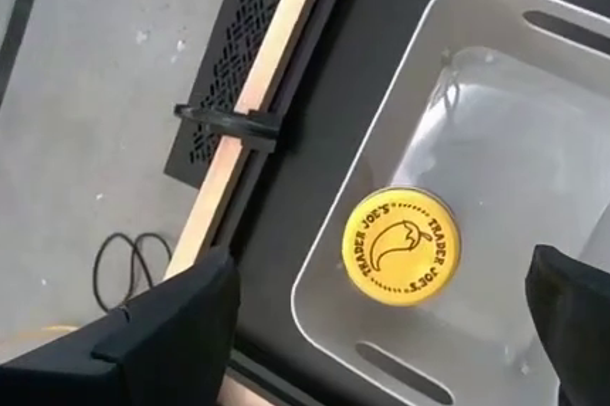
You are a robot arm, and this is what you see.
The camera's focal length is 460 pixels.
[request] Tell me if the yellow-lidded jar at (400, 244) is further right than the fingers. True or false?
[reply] True
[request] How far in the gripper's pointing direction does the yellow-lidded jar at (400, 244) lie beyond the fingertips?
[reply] Around 6.8 cm to go.
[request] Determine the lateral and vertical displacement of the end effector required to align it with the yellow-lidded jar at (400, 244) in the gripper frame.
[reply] It's 1.4 cm right and 2.5 cm down.
